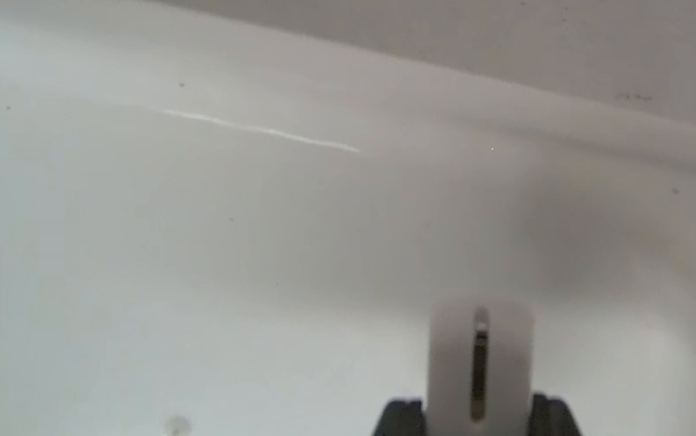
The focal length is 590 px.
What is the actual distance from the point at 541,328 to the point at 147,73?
0.103 m

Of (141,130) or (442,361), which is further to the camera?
(141,130)

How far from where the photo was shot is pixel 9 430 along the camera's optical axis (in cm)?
15.2

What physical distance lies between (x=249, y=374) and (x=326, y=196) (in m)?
0.040

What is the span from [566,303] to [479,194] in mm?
31

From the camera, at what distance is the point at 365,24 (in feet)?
0.427

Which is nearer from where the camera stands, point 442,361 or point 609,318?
point 442,361

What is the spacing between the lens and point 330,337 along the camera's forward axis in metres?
0.142

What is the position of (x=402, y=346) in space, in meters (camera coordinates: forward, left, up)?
(0.141, -0.014, -0.026)

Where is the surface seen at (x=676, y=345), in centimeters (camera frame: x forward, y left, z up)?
(13.6, -7.8, -2.8)

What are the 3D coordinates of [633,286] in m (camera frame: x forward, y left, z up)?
(0.134, -0.067, -0.015)

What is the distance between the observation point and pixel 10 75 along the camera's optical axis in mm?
137

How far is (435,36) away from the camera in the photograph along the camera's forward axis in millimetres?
129

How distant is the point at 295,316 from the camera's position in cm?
14.2

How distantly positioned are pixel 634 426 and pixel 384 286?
0.067m

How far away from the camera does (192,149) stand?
0.137m

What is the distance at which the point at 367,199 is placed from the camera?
5.35 inches

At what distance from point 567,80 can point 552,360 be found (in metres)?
0.061

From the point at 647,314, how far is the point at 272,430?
0.291ft

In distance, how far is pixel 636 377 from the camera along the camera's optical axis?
13.8cm

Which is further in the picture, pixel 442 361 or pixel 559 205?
pixel 559 205
